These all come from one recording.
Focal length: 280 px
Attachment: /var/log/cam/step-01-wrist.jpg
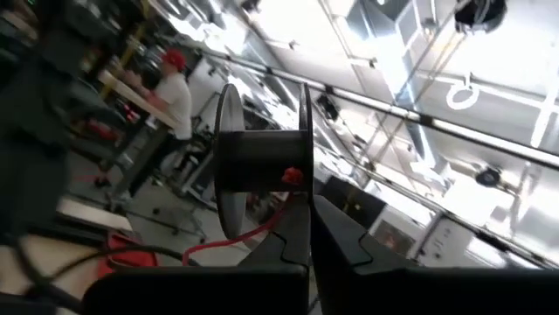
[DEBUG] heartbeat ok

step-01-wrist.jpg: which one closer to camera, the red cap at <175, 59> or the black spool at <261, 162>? the black spool
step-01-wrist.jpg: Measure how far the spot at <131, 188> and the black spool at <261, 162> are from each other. 2.87 metres
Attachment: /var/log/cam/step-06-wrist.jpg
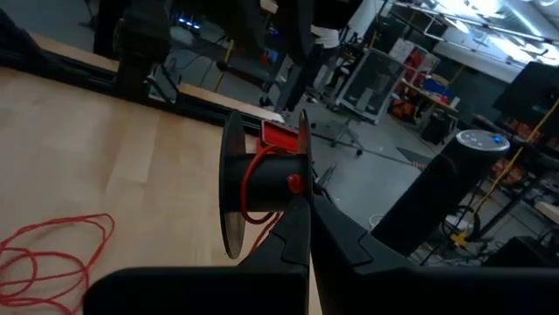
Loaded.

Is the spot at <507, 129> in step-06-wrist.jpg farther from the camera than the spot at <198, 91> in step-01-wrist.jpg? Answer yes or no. no
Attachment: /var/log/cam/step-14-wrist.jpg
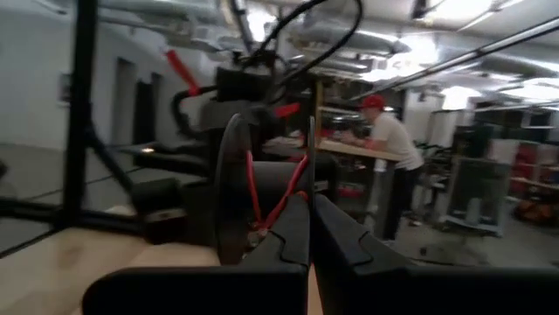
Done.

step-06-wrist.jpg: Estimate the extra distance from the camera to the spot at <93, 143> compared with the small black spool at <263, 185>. 0.28 metres
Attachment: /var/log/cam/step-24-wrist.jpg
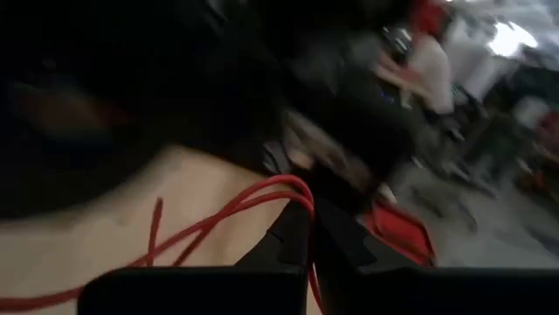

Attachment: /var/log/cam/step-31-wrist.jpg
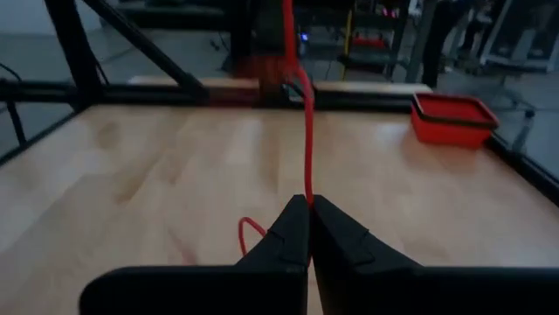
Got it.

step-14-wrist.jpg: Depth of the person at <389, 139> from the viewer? 2.61 metres
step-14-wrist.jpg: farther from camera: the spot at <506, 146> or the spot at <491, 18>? the spot at <506, 146>
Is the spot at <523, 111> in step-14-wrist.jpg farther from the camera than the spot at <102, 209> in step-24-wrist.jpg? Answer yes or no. yes
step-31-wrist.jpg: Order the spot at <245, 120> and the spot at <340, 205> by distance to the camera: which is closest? the spot at <340, 205>
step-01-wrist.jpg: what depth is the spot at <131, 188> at 2.62 metres
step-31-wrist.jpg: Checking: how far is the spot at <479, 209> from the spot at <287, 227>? 0.35 metres
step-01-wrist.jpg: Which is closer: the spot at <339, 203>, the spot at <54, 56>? the spot at <54, 56>
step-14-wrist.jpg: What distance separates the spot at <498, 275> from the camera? 0.03 metres
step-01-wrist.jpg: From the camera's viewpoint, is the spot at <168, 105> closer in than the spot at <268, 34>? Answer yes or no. yes
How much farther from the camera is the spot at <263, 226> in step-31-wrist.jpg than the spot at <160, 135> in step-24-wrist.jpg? 0.19 metres
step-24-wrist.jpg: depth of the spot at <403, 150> 0.11 metres
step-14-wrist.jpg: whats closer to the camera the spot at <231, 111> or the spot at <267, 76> the spot at <231, 111>
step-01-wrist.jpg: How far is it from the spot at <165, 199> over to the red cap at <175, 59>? 1.82 metres
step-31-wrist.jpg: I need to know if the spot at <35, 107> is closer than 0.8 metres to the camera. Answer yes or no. yes
